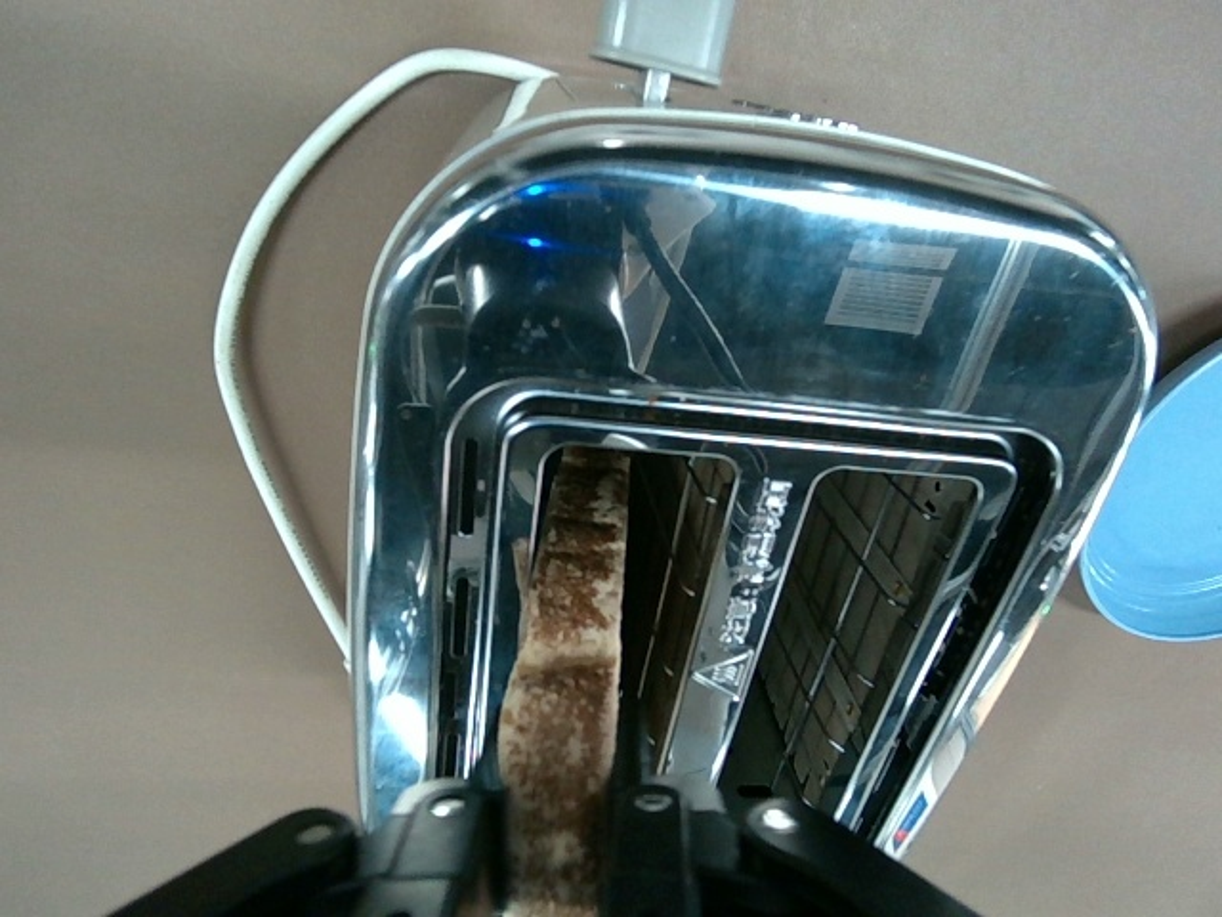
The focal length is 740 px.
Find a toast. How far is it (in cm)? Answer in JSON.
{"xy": [571, 658], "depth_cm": 13.6}
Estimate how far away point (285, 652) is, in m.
0.372
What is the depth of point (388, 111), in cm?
26.1
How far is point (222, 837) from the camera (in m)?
0.433
